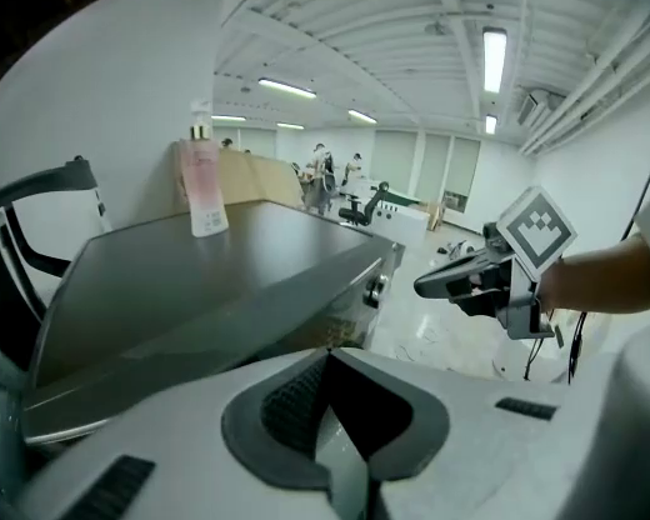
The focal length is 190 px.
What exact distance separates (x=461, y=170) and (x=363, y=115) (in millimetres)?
2945

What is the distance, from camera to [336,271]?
0.258 m

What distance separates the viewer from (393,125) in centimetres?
459.6

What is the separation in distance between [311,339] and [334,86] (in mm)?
4298

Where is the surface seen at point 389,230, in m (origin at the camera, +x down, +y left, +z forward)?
(-0.554, -1.211, 3.424)

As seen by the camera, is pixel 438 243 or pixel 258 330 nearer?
pixel 258 330

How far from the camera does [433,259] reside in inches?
115.95

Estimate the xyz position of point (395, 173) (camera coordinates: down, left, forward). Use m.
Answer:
(-2.565, -2.083, 5.083)

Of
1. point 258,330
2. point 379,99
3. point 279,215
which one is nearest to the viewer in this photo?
point 258,330

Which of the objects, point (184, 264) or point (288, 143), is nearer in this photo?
point (184, 264)

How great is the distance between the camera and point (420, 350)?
4.626ft

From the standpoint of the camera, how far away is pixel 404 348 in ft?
4.712

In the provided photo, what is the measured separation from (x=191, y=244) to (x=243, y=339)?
10.01 inches

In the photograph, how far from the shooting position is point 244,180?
26.66 inches

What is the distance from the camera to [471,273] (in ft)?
0.581

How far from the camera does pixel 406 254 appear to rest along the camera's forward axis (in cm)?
303.8

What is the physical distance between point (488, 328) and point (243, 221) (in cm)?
246.1
